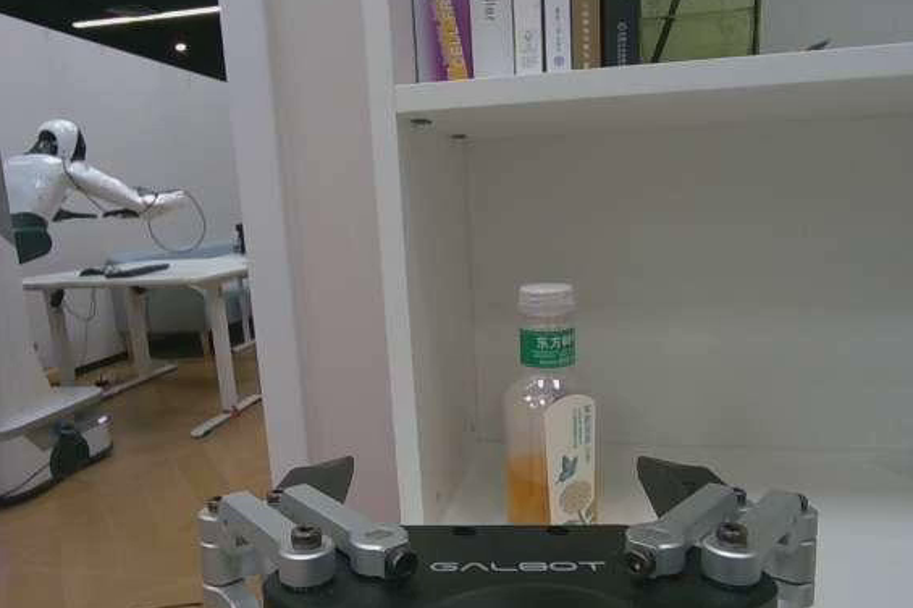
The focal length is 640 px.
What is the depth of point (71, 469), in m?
2.47
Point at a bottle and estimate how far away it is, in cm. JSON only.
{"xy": [550, 419], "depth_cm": 44.7}
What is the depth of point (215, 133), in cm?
517.0
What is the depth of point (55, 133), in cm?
257.0
